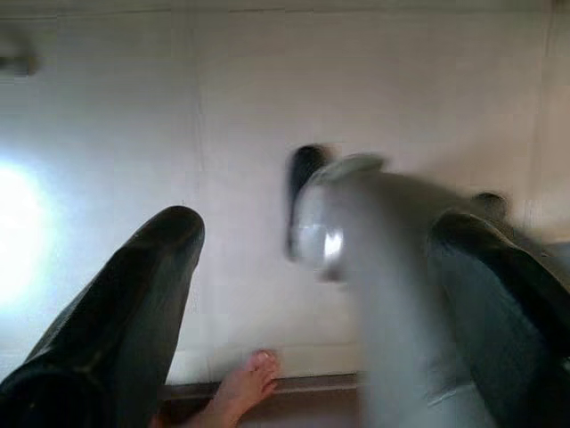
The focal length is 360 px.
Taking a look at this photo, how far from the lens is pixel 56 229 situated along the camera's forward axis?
0.631 m

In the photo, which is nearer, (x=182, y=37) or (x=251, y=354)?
(x=182, y=37)

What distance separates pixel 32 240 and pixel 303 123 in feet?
1.701

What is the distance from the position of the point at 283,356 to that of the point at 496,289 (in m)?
0.666

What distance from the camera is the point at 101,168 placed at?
1.987ft

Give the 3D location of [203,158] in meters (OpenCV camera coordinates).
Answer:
(-0.140, -0.093, 0.601)

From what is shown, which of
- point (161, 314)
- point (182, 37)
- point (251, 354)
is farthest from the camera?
point (251, 354)

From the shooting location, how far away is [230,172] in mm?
601

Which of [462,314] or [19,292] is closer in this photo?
[462,314]

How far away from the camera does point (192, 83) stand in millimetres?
579

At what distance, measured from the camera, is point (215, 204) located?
0.613 m

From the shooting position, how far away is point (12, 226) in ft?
2.074

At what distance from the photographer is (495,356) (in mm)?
71

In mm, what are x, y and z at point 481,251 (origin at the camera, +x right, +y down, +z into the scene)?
(42, 8, 78)

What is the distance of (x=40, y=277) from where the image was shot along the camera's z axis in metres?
0.652

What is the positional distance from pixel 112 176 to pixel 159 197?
0.281ft

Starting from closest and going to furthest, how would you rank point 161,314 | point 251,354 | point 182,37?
point 161,314
point 182,37
point 251,354

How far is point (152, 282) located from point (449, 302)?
7.1 cm

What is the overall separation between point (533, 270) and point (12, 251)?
2.590 feet

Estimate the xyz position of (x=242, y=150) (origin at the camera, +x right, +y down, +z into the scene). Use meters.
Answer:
(-0.074, -0.105, 0.594)

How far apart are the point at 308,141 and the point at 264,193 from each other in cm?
11.3

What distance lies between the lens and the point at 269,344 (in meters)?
0.674

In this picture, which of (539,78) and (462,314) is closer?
(462,314)
